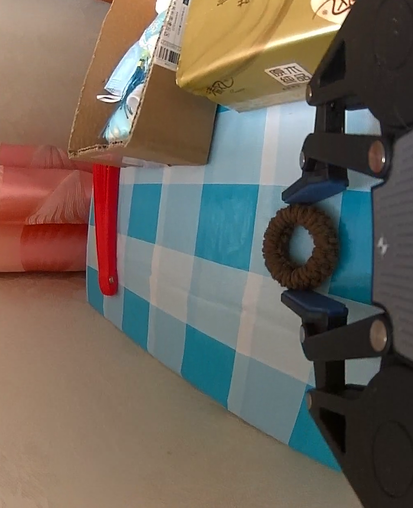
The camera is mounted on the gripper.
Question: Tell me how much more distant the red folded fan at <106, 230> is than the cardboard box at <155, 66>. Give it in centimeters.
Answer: 16.9

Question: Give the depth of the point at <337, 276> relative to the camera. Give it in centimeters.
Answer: 14.8

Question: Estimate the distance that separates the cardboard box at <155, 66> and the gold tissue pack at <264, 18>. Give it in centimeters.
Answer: 8.6

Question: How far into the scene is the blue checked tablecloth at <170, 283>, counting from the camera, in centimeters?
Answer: 25.7

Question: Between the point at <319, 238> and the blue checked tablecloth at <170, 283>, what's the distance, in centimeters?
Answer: 14.8

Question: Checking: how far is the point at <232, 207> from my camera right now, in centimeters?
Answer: 20.3

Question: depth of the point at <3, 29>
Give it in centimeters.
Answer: 66.8

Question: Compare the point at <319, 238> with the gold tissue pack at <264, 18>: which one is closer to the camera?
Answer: gold tissue pack at <264, 18>

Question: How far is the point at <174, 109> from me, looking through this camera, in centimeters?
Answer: 18.2

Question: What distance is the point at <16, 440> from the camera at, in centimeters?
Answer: 13.3

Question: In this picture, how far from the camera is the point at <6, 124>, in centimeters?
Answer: 79.3

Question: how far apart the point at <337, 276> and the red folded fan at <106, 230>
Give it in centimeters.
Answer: 26.2

